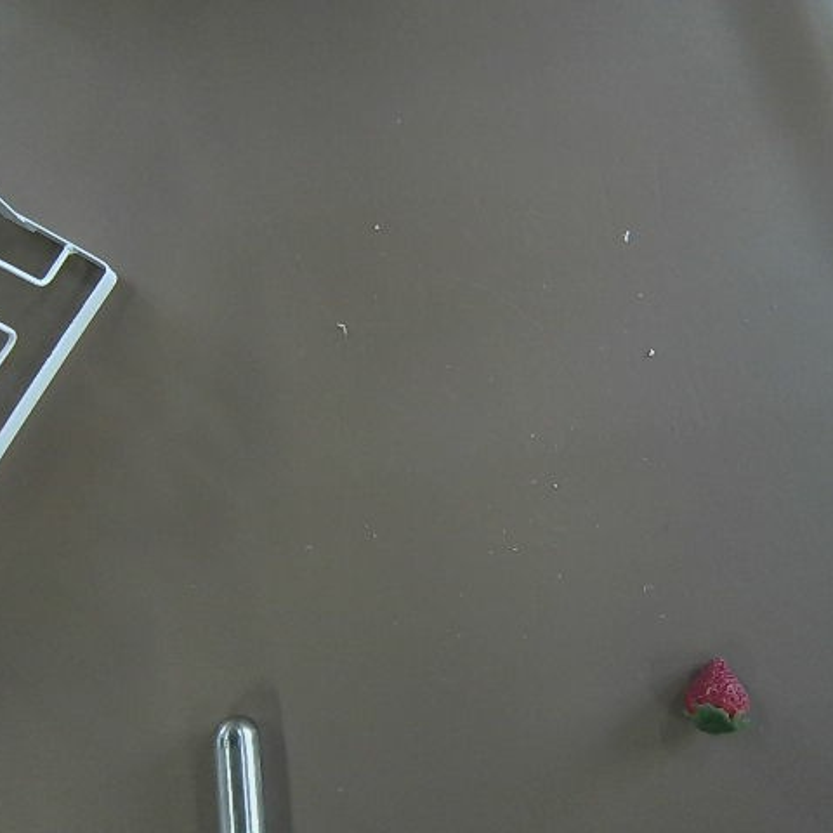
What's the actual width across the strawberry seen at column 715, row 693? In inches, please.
1.2
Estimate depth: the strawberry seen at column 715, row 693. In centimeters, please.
41.5
